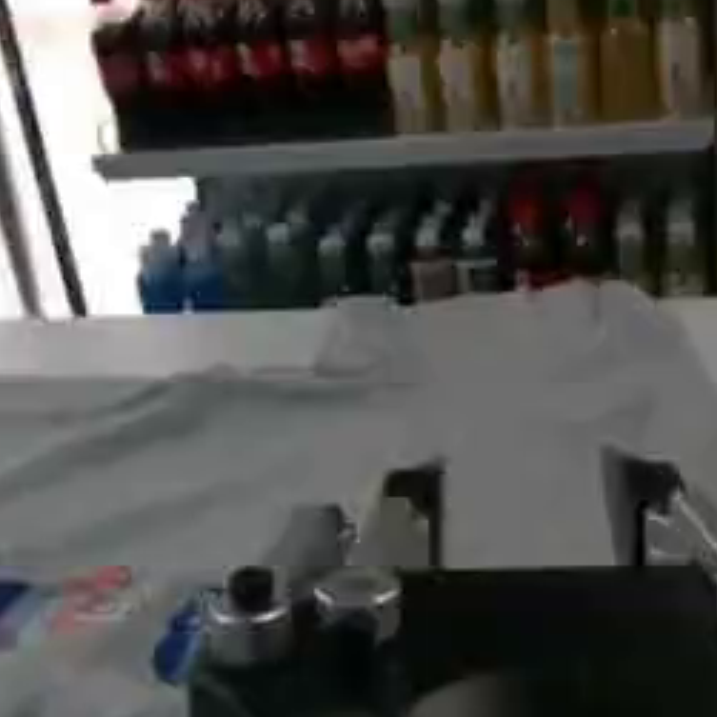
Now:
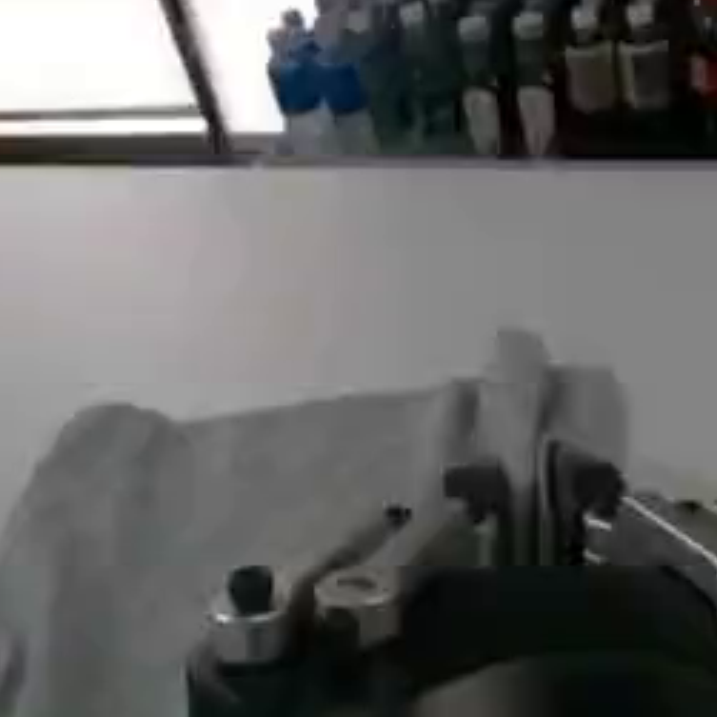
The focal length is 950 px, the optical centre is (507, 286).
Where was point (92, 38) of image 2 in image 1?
out of view
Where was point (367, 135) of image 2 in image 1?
hidden
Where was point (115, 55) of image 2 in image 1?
out of view
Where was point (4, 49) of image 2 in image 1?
out of view
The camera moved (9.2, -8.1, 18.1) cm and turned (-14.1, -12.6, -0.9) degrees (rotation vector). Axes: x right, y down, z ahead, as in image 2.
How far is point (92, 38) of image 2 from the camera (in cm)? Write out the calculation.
Match in image 1: out of view, so can't triangulate
Depth ≈ 232.2 cm
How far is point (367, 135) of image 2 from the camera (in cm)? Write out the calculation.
Match in image 1: hidden, so can't triangulate
Depth ≈ 126.5 cm
